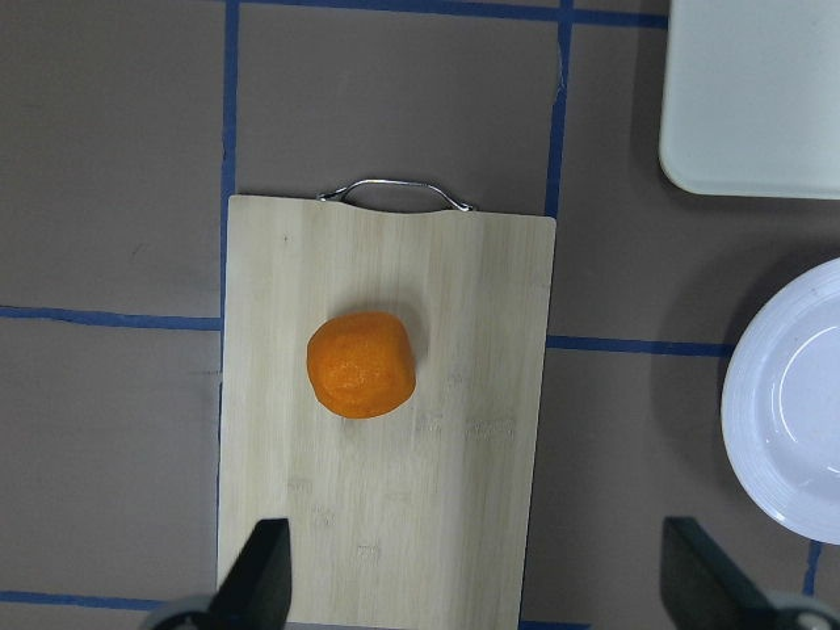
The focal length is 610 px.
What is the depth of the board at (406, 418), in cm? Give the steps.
Real size ≈ 24.2 cm
Opposite edges: (222, 405), (536, 428)
Apparent size = √((536 − 222)² + (428 − 405)²) = 315 px
Depth = focal length × real size ÷ apparent size = 610 × 24.2 ÷ 315 = 46.9 cm
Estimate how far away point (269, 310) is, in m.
0.455
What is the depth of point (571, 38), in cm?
44.0
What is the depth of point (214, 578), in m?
0.492
